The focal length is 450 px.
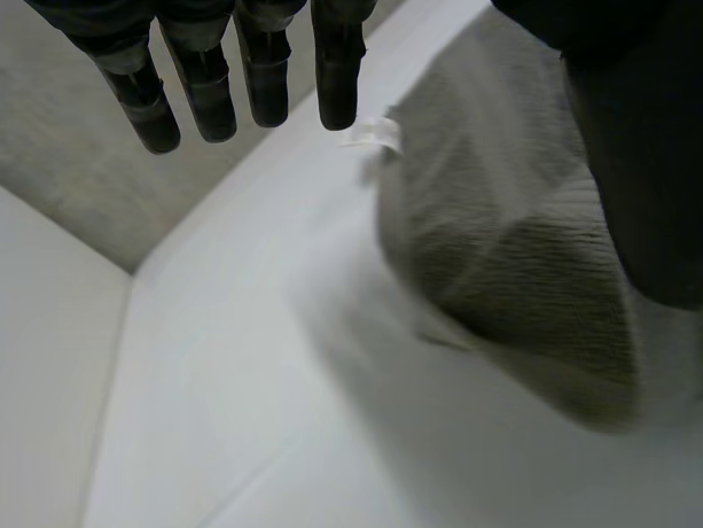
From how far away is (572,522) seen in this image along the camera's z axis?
128 mm

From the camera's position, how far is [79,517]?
0.32 meters

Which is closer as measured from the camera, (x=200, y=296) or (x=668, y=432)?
(x=668, y=432)

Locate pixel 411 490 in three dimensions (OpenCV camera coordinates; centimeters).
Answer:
(2.2, 8.3, 16.3)

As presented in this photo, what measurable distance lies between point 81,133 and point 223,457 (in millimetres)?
543

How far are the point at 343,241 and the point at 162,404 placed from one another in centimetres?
18.2

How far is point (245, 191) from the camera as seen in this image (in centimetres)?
54.9

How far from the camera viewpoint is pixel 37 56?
556 mm

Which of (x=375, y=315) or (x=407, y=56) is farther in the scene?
(x=407, y=56)

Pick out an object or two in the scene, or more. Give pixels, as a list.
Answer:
- towel [524, 243]
- label [376, 134]

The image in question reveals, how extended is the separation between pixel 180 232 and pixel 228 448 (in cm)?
46.0

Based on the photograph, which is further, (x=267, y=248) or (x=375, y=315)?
(x=267, y=248)

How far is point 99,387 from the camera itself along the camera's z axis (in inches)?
17.25

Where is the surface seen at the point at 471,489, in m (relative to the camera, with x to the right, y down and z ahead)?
(0.041, 0.076, 0.150)

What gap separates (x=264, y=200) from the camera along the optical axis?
0.48 meters

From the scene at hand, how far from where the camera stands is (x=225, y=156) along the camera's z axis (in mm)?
675

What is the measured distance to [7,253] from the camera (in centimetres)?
49.2

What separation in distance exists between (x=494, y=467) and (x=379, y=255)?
0.14m
